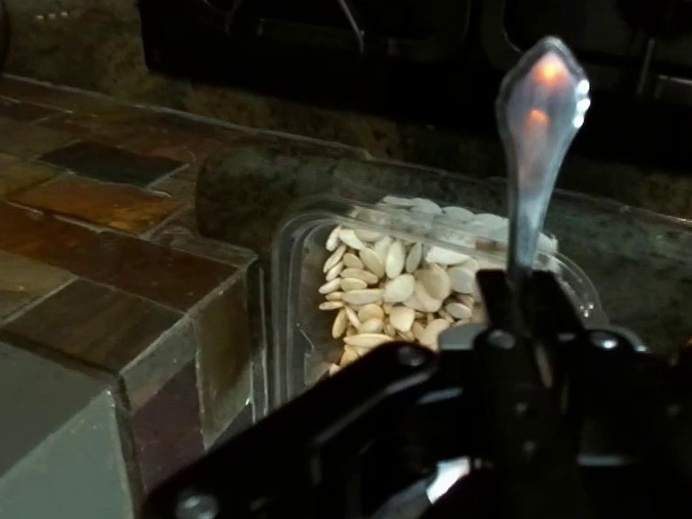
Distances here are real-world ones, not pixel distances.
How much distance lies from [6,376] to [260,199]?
0.481ft

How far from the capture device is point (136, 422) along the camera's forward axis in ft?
1.00

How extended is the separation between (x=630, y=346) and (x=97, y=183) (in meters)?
0.40

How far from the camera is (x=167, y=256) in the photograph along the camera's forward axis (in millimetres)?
371

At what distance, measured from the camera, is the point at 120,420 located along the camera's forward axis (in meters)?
0.30

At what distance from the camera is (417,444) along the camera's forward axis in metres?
0.12

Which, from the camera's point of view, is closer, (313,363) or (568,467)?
(568,467)

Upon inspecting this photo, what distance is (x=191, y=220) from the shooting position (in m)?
0.41

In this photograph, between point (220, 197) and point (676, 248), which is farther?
point (220, 197)

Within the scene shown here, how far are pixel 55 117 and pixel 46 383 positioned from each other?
12.93 inches

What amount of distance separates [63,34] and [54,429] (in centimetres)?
44.4

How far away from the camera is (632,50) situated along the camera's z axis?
0.37 metres

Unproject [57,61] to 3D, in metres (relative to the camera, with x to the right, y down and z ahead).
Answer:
(-0.264, -0.182, 0.615)

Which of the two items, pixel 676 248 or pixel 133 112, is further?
pixel 133 112

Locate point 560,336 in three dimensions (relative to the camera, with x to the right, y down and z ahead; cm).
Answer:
(4.5, 1.6, 13.3)

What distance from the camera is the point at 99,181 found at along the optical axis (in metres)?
0.45

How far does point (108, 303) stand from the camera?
332mm

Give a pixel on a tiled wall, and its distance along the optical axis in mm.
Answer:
(43, 228), 394 mm
